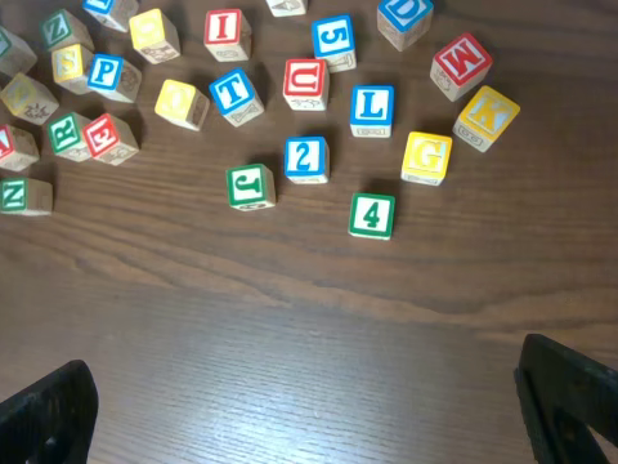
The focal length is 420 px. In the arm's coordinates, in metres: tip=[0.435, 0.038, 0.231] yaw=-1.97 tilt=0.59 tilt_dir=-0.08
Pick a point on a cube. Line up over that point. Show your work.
Cube: pixel (251, 191)
Going straight down, the gripper lands at: (356, 314)
Gap right in the image ≈ -0.076 m
Gap up in the image ≈ 0.094 m
Image right, in the arm's axes = (cos(yaw), sin(yaw)) = (cos(-1.97), sin(-1.97)) = (-0.389, -0.921)
Image up, in the arm's axes = (-sin(yaw), cos(yaw)) = (0.921, -0.389)
Move = gap right × image right + gap up × image up = -0.076 × (-0.389, -0.921) + 0.094 × (0.921, -0.389) = (0.116, 0.033) m
New position = tip + move = (0.435, 0.038) + (0.116, 0.033) = (0.551, 0.071) m
Distance to move = √(0.116² + 0.033²) = 0.121 m
Lined up before moving (within 0.02 m)? 0.121 ≥ 0.02, so no
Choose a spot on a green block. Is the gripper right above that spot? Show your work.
Green block: pixel (371, 206)
Going straight down, the gripper lands at: (356, 314)
Gap right in the image ≈ 0.013 m
Gap up in the image ≈ 0.079 m
Image right, in the arm's axes = (cos(yaw), sin(yaw)) = (cos(-1.97), sin(-1.97)) = (-0.389, -0.921)
Image up, in the arm's axes = (-sin(yaw), cos(yaw)) = (0.921, -0.389)
Move = gap right × image right + gap up × image up = 0.013 × (-0.389, -0.921) + 0.079 × (0.921, -0.389) = (0.068, -0.043) m
New position = tip + move = (0.435, 0.038) + (0.068, -0.043) = (0.503, -0.005) m
Distance to move = √(0.068² + (-0.043)²) = 0.080 m
Lined up (within 0.02 m)? 0.080 ≥ 0.02, so no
